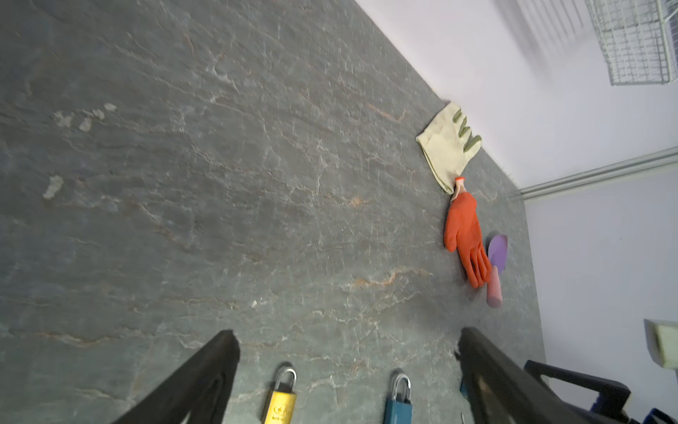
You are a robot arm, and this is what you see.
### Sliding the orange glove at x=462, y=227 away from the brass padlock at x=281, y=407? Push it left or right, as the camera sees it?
Right.

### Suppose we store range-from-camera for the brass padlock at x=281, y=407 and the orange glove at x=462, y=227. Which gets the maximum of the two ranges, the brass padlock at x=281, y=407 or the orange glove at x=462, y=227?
The orange glove.

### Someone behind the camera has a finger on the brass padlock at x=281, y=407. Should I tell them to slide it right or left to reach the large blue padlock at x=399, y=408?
Right.

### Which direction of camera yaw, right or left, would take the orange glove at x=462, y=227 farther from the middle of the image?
Left.

